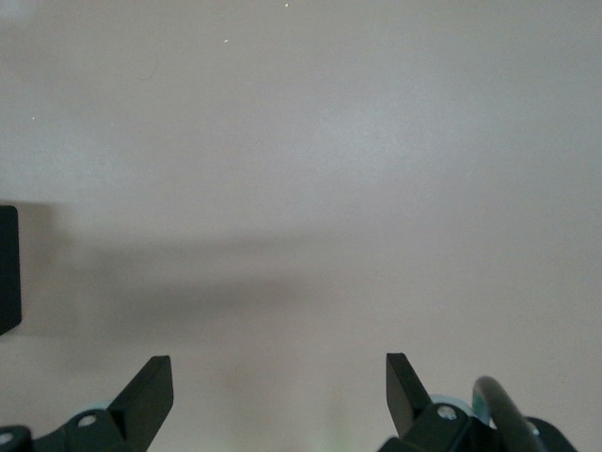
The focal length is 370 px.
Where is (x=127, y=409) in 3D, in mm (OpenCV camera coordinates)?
(-55, 57, 114)

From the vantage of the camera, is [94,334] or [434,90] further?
[94,334]

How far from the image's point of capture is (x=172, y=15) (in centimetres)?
59.6

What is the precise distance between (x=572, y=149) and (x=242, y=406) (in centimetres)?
72.9

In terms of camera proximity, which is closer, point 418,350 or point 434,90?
point 434,90

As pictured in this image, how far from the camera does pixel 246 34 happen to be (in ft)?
1.952

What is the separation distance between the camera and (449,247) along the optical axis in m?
0.624

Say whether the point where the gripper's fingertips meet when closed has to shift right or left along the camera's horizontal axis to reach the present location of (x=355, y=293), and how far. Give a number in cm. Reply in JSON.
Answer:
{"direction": "right", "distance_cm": 10.2}

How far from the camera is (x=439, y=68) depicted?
1.927 ft

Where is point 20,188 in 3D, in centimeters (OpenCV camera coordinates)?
(-50.8, -6.9, 64.6)

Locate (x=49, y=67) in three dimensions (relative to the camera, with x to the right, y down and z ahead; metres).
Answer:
(-0.435, -0.274, 0.617)

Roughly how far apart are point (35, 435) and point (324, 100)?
83.8 cm

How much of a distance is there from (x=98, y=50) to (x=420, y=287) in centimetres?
68.5

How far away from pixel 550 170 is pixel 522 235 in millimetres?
116

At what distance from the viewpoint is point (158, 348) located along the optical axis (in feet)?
2.204

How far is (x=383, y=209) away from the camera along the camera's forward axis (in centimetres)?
62.1

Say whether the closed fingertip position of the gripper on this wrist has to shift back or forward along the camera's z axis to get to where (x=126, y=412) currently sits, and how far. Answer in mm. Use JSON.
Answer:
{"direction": "back", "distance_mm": 50}

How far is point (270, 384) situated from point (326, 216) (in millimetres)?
328

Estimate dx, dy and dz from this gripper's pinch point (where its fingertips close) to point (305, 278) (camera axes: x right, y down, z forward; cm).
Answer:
(1.4, 3.0, 47.8)

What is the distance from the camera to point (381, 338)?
2.131 ft

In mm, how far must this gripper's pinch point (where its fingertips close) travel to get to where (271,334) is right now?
514

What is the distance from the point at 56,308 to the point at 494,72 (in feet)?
2.859

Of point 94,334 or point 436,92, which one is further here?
point 94,334

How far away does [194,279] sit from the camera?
652 mm

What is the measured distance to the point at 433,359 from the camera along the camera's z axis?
64.9cm
